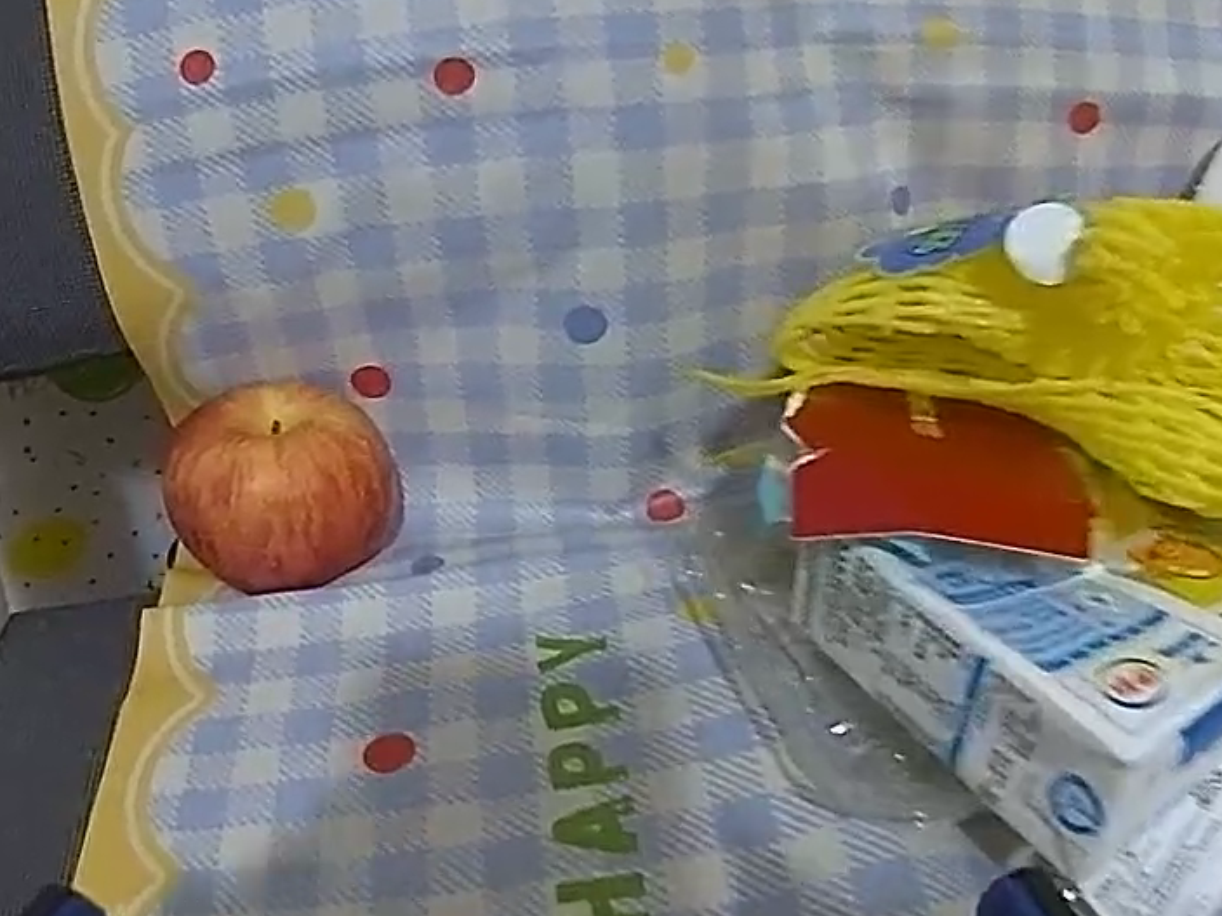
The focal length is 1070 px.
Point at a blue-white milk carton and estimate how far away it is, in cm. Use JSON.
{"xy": [1036, 685], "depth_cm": 20.1}
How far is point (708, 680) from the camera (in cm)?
31.3
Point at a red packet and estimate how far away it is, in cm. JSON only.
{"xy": [941, 478], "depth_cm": 24.8}
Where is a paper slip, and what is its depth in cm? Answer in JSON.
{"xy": [1189, 878], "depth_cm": 22.9}
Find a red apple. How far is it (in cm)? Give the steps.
Location: (280, 506)
Edges: (174, 533), (384, 441)
Size in the image = √((384 - 174)² + (533 - 441)²) = 229 px
True size ≈ 8.0 cm
Depth = focal length × true size / size in the image = 1070 × 8.0 / 229 = 37.4 cm
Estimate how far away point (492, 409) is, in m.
0.396
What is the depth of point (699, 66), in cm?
31.3
